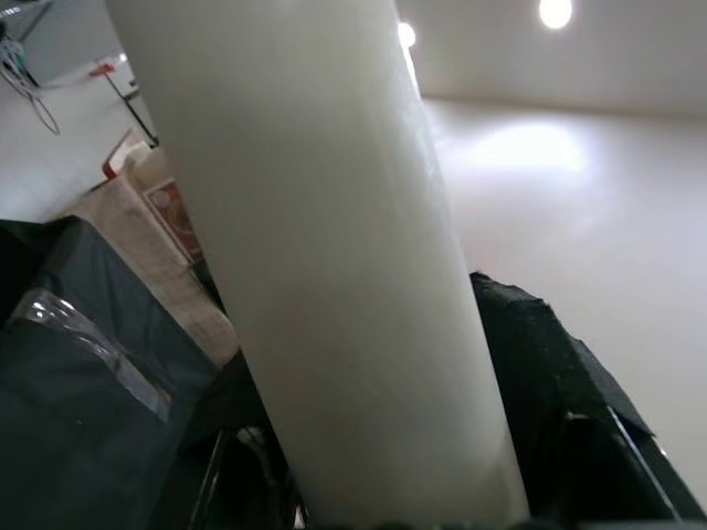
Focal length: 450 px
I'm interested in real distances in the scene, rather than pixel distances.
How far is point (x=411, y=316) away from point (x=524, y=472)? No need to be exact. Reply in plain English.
approx 1 inch
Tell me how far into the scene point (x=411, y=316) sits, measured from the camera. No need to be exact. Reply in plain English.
That's 2 inches.
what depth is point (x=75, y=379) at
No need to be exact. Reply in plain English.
I'd say 15 inches.
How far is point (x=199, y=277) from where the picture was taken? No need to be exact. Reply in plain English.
40 inches.
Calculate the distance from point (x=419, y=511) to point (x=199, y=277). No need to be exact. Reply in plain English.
Around 40 inches.
